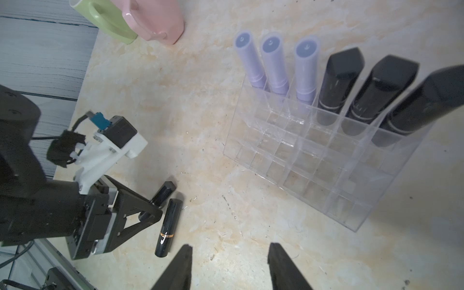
1. Along the approach vector, what's the offset from the TCP to the organizer at 327,166 in centimeters? No need to be exact. Spell it out.
Nine centimetres
2. Relative to where the hand is now, is the organizer at 327,166 left or right?
Right
3. How close are the fingertips to the pink mug at 153,18, distance-wise in centimeters? No need to be exact. Spell it out.
Thirty-three centimetres
